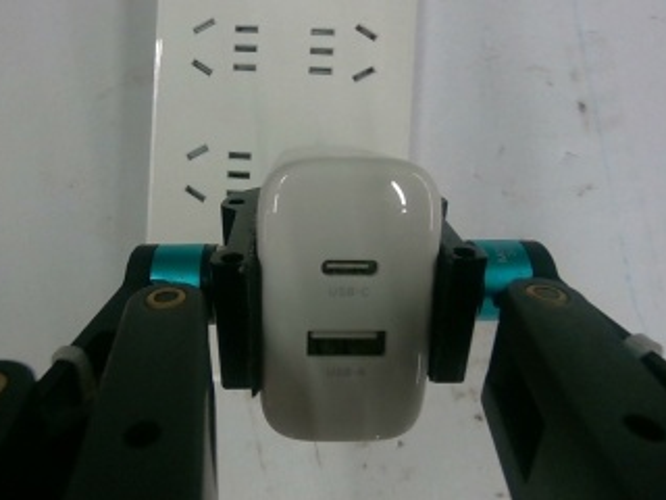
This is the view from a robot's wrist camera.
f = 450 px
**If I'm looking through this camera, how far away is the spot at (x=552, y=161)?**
184 mm.

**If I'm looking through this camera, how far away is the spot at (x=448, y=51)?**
181 mm.

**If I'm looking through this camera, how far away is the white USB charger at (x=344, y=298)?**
89 mm.

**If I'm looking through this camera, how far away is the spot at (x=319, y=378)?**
93 mm.

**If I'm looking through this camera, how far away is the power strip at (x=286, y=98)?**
149 mm.

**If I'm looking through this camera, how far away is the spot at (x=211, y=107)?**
148 mm.

